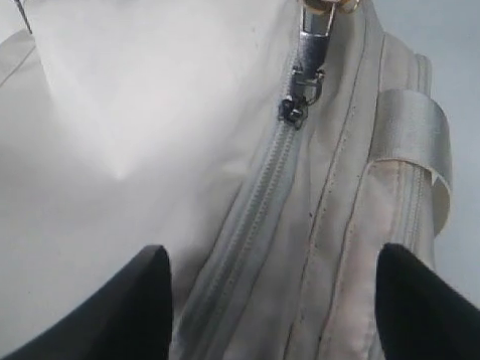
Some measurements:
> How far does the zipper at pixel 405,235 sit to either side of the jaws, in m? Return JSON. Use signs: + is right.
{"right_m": 0.050}
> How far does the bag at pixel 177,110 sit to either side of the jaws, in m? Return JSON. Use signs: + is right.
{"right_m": -0.043}
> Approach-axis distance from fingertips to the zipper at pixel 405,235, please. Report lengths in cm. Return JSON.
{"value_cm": 6.1}
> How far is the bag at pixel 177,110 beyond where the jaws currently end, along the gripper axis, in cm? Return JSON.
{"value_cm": 12.2}
